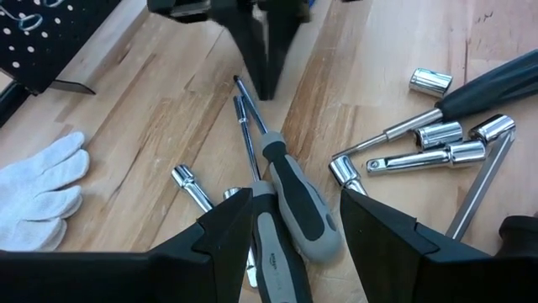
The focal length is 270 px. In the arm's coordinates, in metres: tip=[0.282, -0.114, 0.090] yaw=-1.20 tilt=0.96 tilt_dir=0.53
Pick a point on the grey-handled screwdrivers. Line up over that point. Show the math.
Grey-handled screwdrivers: pixel (289, 209)
Where the gripper would land: (312, 242)
Gap right in the image: about -0.013 m
Gap up in the image: about 0.022 m
Image right, in the arm's axes = (cos(yaw), sin(yaw)) = (cos(-1.20), sin(-1.20)) = (0.362, -0.932)
Image up, in the arm's axes = (-sin(yaw), cos(yaw)) = (0.932, 0.362)
Move = gap right * image right + gap up * image up = -0.013 * (0.362, -0.932) + 0.022 * (0.932, 0.362) = (0.016, 0.020) m
Target = tip + move = (0.282, -0.114) + (0.016, 0.020) = (0.298, -0.094) m
Distance to move = sqrt(0.016^2 + 0.020^2) = 0.026 m
Lined up already (within 0.02 m)? 0.026 >= 0.02, so no
